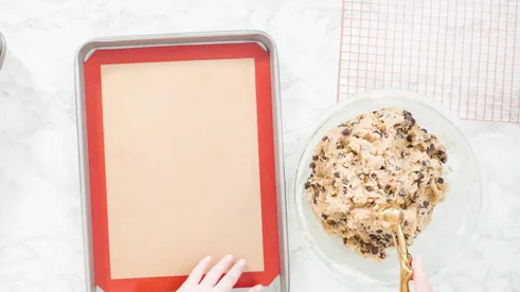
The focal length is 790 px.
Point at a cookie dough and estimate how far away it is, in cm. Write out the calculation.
Location: (376, 179)
Opposite edges: (332, 233), (418, 126)
Span in pixels = sqrt((418 - 332)**2 + (233 - 126)**2) = 137 px
Real span ~ 19.5 cm
Distance = focal length * real span / span in pixels = 790 * 19.5 / 137 = 112.4 cm
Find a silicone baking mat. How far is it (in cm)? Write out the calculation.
Location: (193, 156)
Opposite edges: (176, 289), (184, 46)
Span in pixels = sqrt((184 - 176)**2 + (289 - 46)**2) = 243 px
Real span ~ 39.1 cm
Distance = focal length * real span / span in pixels = 790 * 39.1 / 243 = 127.1 cm
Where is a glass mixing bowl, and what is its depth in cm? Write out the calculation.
Location: (444, 214)
Opposite edges: (342, 281), (448, 112)
Span in pixels = sqrt((448 - 342)**2 + (281 - 112)**2) = 199 px
Real span ~ 30.9 cm
Distance = focal length * real span / span in pixels = 790 * 30.9 / 199 = 122.7 cm
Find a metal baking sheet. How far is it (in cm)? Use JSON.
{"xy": [154, 291], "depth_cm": 128.6}
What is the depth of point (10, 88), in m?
1.333
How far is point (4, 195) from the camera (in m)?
1.341
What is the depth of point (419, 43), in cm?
131.6
